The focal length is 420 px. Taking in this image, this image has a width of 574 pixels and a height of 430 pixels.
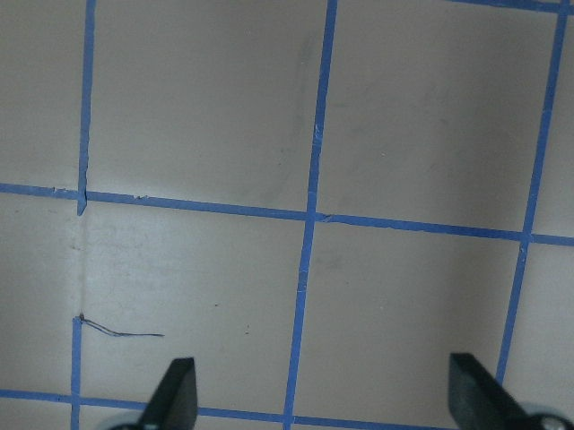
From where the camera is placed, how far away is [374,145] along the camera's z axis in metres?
0.44

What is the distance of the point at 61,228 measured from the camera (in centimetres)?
45.3

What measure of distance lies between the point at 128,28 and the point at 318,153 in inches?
9.15

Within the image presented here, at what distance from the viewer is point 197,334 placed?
1.544ft

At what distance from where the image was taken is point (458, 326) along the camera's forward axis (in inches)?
18.53

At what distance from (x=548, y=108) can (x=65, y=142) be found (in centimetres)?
51.0

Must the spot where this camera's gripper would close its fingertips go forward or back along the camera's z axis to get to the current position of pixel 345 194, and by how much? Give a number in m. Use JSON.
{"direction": "forward", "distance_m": 0.289}

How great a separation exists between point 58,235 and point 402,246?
37.5 centimetres

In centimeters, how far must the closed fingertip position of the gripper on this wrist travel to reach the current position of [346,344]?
33.0

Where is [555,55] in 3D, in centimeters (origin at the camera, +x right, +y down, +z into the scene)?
(27.6, -16.6, 42.9)

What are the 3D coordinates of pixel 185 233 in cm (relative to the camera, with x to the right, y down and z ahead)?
(-11.3, 2.0, 45.4)

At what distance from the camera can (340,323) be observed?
1.541 ft

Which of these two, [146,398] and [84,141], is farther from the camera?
[146,398]

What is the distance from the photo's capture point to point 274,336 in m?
0.47

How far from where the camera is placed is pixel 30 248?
0.46 m

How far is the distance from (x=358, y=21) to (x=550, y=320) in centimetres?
39.1

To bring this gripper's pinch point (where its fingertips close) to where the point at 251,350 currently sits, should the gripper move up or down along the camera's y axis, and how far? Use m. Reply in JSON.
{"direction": "down", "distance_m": 0.097}

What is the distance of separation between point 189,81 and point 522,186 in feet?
1.22

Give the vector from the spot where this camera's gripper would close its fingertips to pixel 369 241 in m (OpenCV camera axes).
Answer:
(0.076, -0.029, 0.296)

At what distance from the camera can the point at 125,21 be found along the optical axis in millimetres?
423

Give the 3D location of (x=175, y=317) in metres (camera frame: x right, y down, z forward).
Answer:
(-0.127, 0.115, 0.468)

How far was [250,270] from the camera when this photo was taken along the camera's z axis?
1.511 feet

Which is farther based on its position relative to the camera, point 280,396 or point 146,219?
point 280,396

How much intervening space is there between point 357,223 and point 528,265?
0.20m
